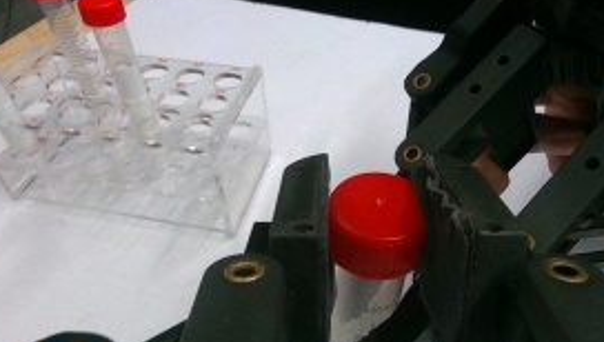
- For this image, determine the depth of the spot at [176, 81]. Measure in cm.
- It's roughly 29.7 cm from the lens.
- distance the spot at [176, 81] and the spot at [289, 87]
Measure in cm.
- The distance is about 13.0 cm.
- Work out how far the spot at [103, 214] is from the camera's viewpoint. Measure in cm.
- The spot at [103, 214] sits about 31.5 cm away.
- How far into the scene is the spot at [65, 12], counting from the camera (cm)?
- I'd estimate 28.4 cm.
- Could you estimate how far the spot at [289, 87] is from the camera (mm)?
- 409 mm.
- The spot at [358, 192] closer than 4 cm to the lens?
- no
